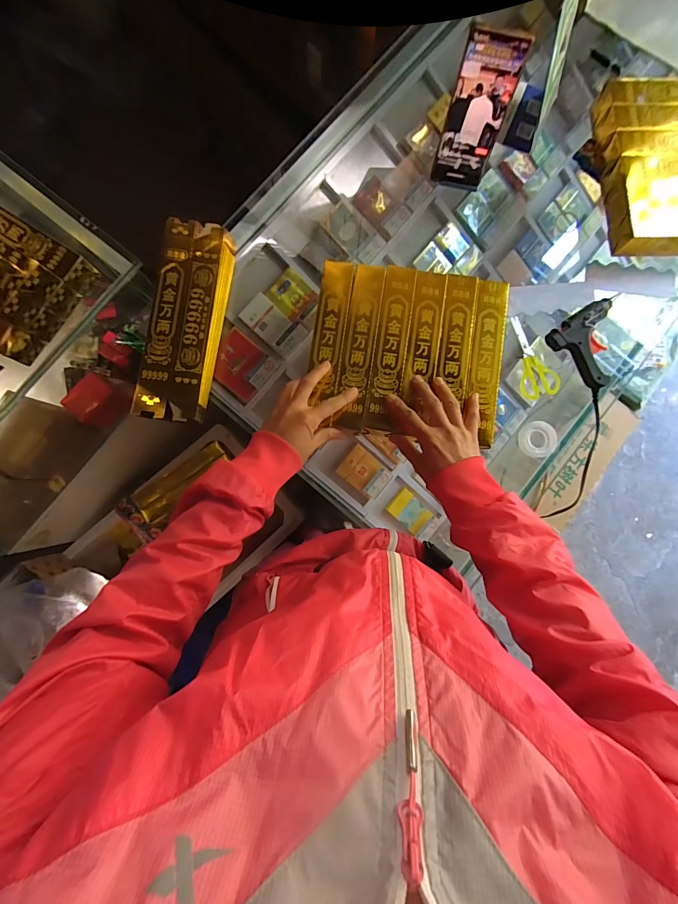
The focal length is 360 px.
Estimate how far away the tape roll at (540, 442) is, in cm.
51.6
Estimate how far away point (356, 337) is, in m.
0.484
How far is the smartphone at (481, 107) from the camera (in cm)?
48.3
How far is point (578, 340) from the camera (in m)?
0.510
